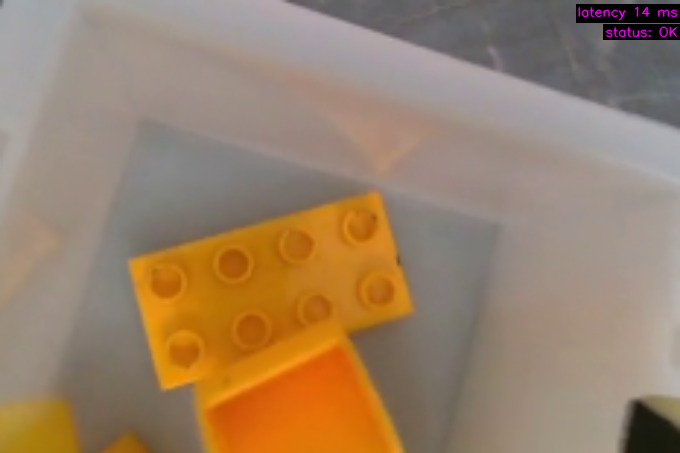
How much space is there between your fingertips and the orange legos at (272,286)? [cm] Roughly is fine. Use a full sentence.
Measured at the fingertips, my distance to the orange legos at (272,286) is 7 centimetres.
